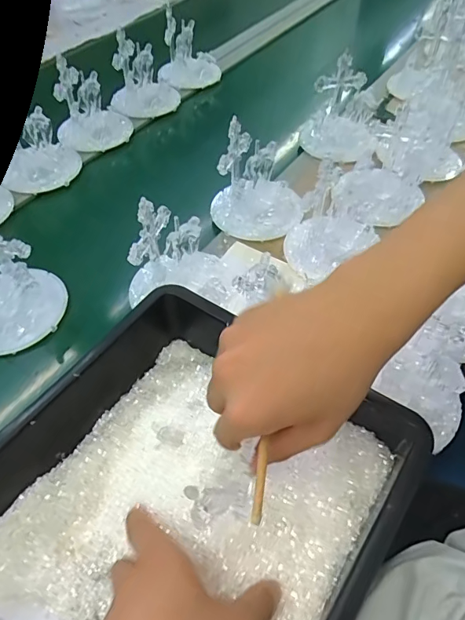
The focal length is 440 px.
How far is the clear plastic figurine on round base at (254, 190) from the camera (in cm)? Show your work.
Edges: (235, 116), (236, 238)
Actual size ≈ 16.7 cm
Size in the image = √((236 − 235)² + (238 − 116)²) = 122 px
Depth = focal length × actual size ÷ size in the image = 440 × 16.7 ÷ 122 = 60.2 cm
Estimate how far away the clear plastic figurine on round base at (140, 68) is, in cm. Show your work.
Edges: (124, 30), (124, 115)
Actual size ≈ 16.1 cm
Size in the image = 115 − 30 = 85 px
Depth = focal length × actual size ÷ size in the image = 440 × 16.1 ÷ 85 = 83.3 cm
